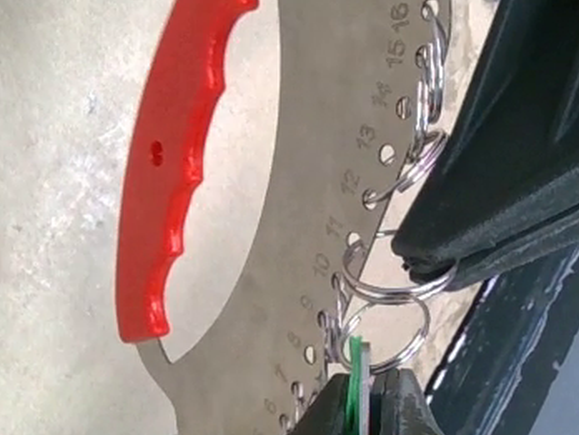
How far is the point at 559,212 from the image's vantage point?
132mm

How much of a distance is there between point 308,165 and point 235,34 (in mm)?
143

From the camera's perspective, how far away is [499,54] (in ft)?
0.50

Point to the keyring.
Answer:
(346,267)

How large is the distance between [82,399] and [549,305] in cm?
31.5

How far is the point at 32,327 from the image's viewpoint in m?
0.26

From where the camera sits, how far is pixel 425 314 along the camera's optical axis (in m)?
0.38

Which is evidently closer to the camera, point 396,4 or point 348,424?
point 348,424

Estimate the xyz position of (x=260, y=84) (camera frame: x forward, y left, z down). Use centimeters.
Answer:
(30.6, 1.0, -5.4)

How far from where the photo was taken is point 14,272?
253mm

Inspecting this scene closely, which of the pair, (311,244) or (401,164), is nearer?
(401,164)

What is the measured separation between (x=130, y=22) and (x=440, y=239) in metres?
0.17

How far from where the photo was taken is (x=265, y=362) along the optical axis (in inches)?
7.05

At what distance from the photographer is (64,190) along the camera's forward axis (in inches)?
10.27

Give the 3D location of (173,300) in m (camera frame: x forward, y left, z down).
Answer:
(0.291, 0.044, 0.033)

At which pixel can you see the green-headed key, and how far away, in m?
(358,374), 0.130 m

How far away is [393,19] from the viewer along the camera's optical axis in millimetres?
146

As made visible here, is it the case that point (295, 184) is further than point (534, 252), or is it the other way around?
point (295, 184)

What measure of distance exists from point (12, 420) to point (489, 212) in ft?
0.63
